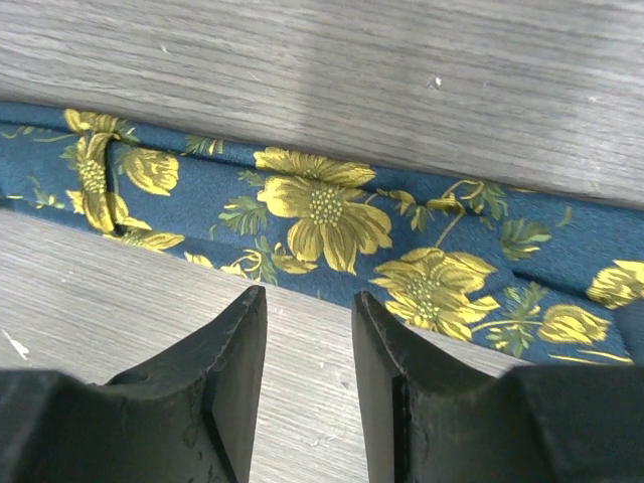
**Question:** Find the distance between point x=599, y=229 and the camera.
**Answer:** 0.137m

**Question:** Find the distance between point x=481, y=165 and the camera.
**Answer:** 0.144m

**Question:** Find the distance between point x=277, y=112 and the camera.
**Answer:** 0.155m

**Question:** Find the distance between point x=277, y=73 and the camera.
**Answer:** 0.149m

**Question:** Find the distance between point x=633, y=89 and the camera.
**Answer:** 0.124m

**Question:** Find the distance between point x=525, y=43 and the camera.
**Answer:** 0.126m

